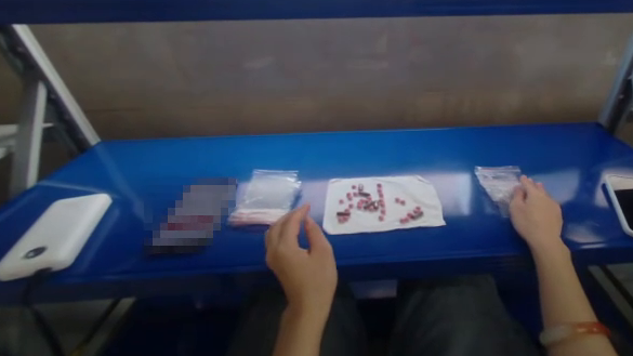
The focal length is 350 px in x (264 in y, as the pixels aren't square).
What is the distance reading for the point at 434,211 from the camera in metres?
0.518

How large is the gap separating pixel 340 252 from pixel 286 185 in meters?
0.160

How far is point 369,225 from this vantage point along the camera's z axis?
51.5 centimetres

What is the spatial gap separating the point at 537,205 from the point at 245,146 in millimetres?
835

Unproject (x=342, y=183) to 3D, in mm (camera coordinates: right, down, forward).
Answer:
(44, 11, 598)

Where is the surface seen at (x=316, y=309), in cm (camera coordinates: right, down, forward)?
(0.6, 15.7, 38.6)

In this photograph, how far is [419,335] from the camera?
52.6cm

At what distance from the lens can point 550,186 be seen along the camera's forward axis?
31.62 inches

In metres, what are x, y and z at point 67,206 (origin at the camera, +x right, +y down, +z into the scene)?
(-0.337, 0.039, 0.598)

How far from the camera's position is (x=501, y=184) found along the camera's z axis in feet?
1.721

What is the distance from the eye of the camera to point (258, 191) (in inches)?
22.79

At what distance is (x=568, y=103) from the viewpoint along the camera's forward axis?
93.1cm

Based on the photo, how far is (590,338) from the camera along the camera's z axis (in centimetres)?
32.8

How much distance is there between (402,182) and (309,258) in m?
0.255

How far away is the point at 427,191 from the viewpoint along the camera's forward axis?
557 mm

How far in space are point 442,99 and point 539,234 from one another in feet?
2.190
